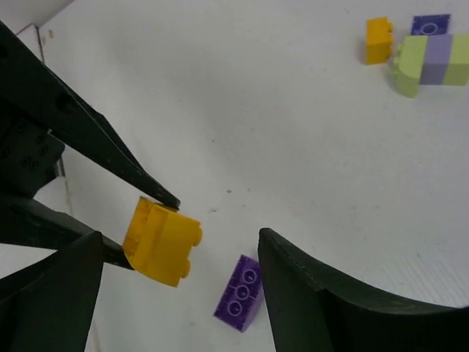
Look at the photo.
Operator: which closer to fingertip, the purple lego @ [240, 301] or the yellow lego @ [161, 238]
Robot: yellow lego
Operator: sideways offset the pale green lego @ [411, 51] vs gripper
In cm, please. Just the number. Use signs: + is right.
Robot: 21.0
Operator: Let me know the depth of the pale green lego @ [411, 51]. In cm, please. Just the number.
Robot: 31.8
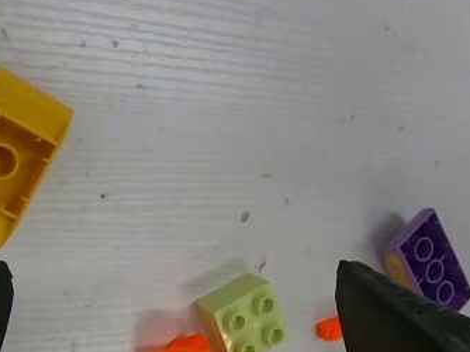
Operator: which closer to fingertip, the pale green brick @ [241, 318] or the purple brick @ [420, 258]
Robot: pale green brick
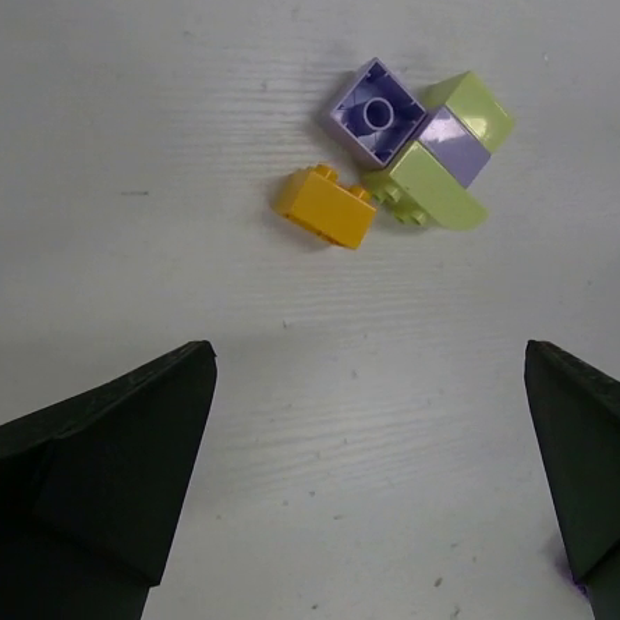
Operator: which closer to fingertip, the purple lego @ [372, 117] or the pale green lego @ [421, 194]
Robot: pale green lego
